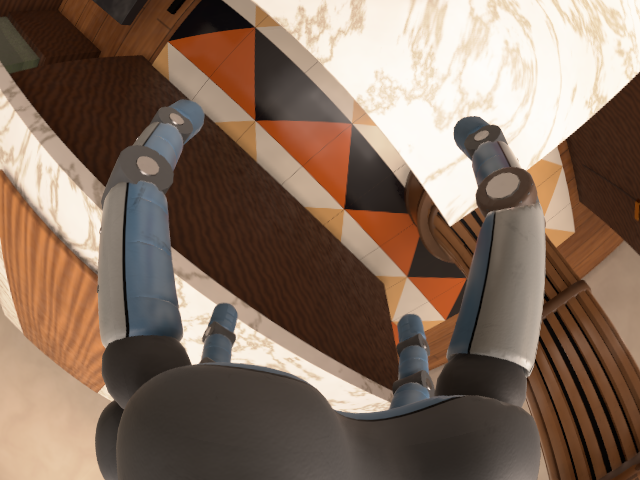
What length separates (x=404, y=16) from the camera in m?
0.290

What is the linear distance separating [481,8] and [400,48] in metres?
0.169

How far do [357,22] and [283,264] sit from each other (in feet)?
2.682

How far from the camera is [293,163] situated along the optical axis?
4.273ft

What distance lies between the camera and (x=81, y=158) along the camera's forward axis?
493mm

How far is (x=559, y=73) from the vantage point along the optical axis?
290 mm

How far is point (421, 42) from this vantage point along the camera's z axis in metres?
0.311

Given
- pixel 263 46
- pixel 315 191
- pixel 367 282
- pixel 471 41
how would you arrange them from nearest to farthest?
pixel 471 41 → pixel 263 46 → pixel 315 191 → pixel 367 282

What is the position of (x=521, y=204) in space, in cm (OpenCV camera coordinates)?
(6.0, -1.1, 6.4)

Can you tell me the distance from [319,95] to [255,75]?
1.027 feet

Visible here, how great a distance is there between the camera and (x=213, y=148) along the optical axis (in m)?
1.048

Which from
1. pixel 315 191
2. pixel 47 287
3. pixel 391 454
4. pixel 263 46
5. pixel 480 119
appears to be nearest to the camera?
pixel 391 454

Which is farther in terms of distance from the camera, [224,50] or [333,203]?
[333,203]

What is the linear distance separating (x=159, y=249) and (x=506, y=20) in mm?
540

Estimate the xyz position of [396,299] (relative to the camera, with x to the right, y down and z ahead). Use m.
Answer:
(0.537, 0.417, 1.814)

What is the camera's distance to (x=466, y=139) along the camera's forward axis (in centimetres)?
10.7

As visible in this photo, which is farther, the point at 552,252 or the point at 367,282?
the point at 367,282

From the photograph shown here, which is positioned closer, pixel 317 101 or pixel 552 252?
pixel 552 252

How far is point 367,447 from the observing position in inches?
1.45

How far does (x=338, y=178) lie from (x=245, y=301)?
83.4cm

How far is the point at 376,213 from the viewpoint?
1443 millimetres

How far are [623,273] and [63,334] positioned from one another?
3.996m

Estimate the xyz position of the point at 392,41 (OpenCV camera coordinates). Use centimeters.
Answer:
(10.7, -29.4, 31.5)
